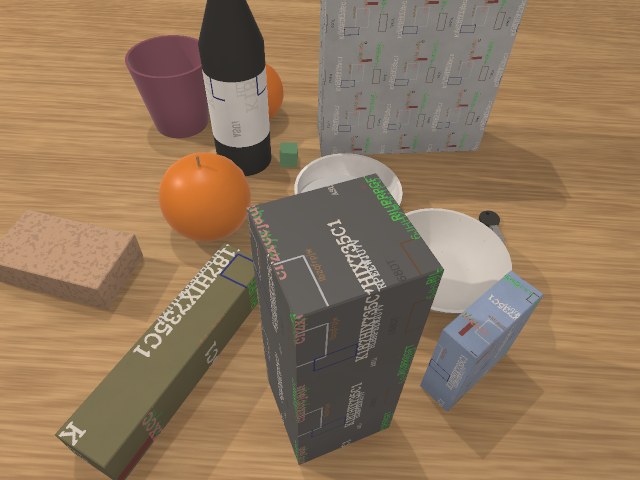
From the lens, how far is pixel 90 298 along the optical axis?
425 mm

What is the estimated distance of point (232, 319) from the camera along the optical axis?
40.4cm

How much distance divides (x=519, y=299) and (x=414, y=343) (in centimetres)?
11.2

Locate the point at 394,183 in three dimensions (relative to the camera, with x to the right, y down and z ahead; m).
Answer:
(0.076, -0.057, 0.511)

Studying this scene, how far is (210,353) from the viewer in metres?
0.39

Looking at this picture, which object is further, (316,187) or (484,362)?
(316,187)

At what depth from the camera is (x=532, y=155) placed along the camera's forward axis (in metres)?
0.58

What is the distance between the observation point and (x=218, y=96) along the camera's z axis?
1.556ft

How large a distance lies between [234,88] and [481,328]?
0.992 feet

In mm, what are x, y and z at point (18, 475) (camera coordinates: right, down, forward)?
(-207, 162, 346)

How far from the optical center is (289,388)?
28.5cm

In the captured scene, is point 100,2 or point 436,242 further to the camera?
point 100,2

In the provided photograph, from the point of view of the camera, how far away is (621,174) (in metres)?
0.56

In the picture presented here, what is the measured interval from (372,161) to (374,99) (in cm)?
6.3

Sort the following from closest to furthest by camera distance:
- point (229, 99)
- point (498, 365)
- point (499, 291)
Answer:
1. point (499, 291)
2. point (498, 365)
3. point (229, 99)

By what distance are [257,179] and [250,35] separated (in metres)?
0.15

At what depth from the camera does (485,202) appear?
20.86 inches
